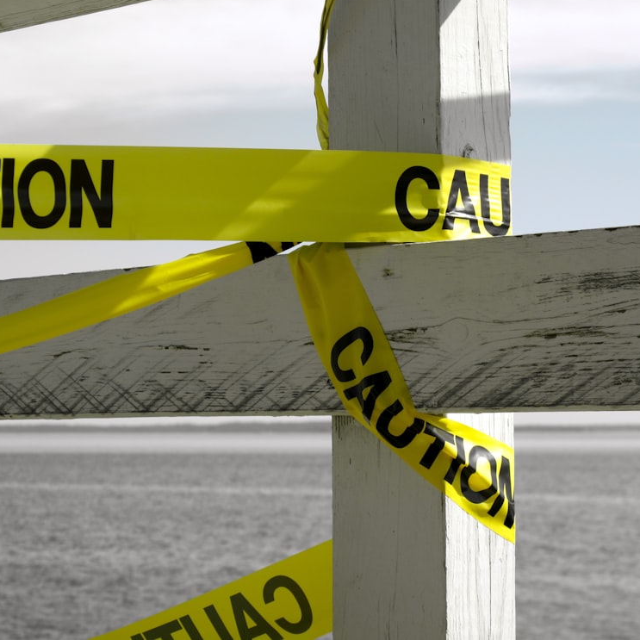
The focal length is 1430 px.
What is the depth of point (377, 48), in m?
1.257
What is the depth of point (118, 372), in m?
1.263
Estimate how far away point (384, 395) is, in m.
1.147
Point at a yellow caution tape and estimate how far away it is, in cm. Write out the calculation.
Location: (389, 393)
Edge pixels: (288, 256), (513, 540)
Apparent size = √((513 - 288)² + (540 - 256)²) = 362 px
Physical size ≈ 29.5 cm
Distance = focal length × physical size / apparent size = 1430 × 29.5 / 362 = 116.5 cm
